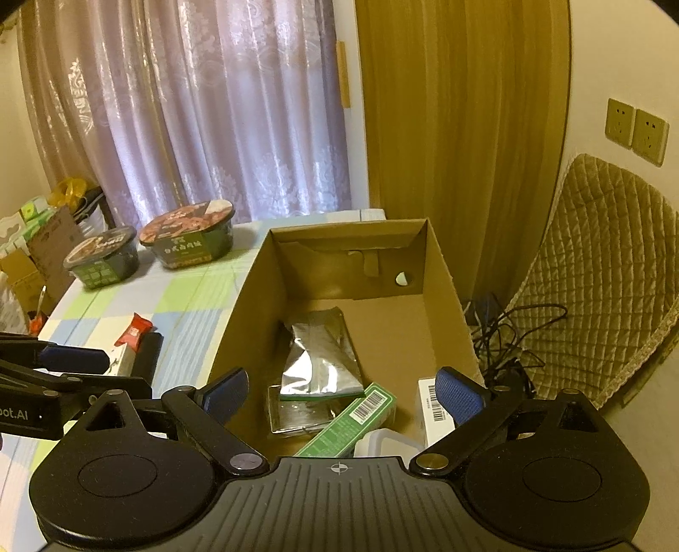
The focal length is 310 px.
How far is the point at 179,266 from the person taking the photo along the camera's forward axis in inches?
22.79

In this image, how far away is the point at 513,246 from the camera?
0.76m

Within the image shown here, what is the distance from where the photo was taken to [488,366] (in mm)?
658

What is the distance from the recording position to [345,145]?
1.33 meters

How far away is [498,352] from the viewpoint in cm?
69.4

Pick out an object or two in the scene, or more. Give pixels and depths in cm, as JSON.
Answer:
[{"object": "red sachet", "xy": [136, 329], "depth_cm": 43.9}]

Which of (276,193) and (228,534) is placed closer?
(228,534)

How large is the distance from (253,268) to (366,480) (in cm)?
32.1

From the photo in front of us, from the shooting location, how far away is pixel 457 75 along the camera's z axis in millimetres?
484

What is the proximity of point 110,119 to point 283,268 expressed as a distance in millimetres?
1461

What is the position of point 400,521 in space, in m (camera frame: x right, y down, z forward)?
(0.010, 0.037, 0.042)

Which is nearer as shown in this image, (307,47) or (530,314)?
(530,314)

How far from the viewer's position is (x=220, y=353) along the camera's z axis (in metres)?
0.26

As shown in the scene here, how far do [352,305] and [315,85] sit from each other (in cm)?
113.4

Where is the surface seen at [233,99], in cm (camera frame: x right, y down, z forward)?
(-46.1, -86.7, 117.6)

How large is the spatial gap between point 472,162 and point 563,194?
0.724ft

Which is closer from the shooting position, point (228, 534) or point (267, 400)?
point (228, 534)

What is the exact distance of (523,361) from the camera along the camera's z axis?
0.68m
